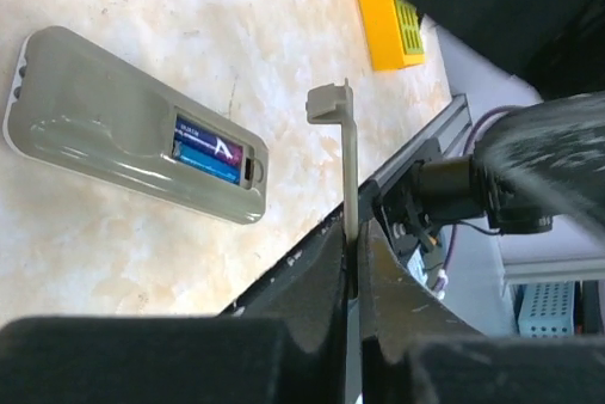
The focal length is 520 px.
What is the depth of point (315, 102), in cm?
11.8
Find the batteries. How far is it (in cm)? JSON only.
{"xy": [204, 150], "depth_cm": 23.6}
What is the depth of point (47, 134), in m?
0.171
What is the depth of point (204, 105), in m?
0.246
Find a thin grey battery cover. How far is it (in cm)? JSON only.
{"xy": [332, 103], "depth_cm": 11.5}
